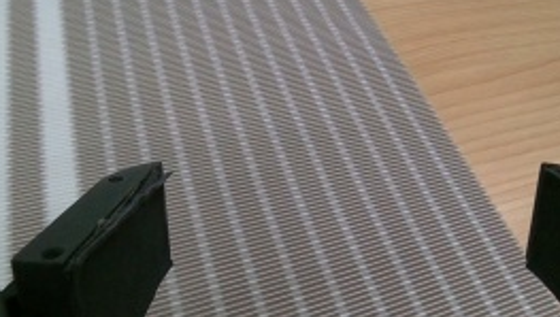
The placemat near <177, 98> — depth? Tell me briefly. About 7.8in.
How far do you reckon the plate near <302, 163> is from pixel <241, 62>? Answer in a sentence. No plate in view, so I can't say.
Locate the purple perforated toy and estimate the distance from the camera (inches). I can't find the purple perforated toy in this picture.
